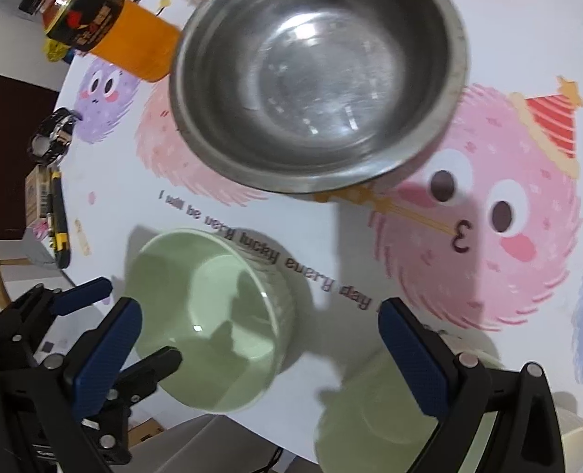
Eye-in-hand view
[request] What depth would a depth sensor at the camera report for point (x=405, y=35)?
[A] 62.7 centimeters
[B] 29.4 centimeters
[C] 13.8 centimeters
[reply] [C] 13.8 centimeters
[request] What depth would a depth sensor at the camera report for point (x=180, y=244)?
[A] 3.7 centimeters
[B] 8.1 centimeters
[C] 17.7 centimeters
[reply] [C] 17.7 centimeters
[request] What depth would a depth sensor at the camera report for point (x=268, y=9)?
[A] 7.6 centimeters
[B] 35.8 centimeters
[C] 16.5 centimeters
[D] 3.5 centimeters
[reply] [C] 16.5 centimeters
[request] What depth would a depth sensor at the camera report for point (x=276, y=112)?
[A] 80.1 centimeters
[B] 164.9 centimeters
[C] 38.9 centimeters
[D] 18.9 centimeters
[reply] [D] 18.9 centimeters
